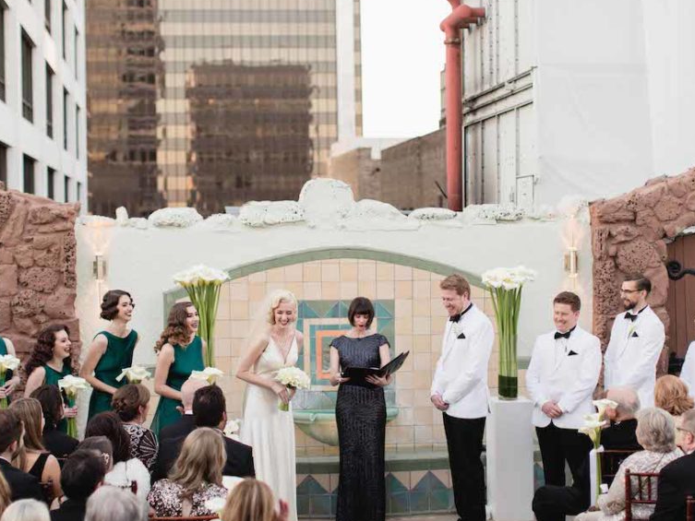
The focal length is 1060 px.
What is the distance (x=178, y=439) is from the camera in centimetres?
604

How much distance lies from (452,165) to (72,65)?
1805cm

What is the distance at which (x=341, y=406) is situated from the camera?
8131 mm

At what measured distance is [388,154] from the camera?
30019mm

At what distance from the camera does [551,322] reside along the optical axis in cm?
995

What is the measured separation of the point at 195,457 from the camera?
206 inches

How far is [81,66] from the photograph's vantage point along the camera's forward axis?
37894mm

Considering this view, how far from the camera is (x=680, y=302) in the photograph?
32.8 feet

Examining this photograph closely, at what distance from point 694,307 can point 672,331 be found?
314 millimetres

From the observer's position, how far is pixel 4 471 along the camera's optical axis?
527cm

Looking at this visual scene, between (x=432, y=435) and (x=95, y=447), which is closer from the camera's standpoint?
(x=95, y=447)

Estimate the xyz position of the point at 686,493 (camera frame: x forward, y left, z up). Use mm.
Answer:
(5523, -1758, -1212)

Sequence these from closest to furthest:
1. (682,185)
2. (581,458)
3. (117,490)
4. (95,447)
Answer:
(117,490) → (95,447) → (581,458) → (682,185)

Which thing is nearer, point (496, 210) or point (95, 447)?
point (95, 447)

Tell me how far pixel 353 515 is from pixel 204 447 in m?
3.27

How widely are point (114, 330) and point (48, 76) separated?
20697 mm

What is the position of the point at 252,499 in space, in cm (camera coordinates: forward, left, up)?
(425, 38, -95)

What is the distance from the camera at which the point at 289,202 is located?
1006cm

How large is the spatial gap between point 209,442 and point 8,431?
1037 mm

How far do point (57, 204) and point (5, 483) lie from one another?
478 centimetres

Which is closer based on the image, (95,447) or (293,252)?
(95,447)

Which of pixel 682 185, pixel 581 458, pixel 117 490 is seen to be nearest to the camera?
pixel 117 490

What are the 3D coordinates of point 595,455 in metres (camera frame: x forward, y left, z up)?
(6.77, -1.58, -1.24)
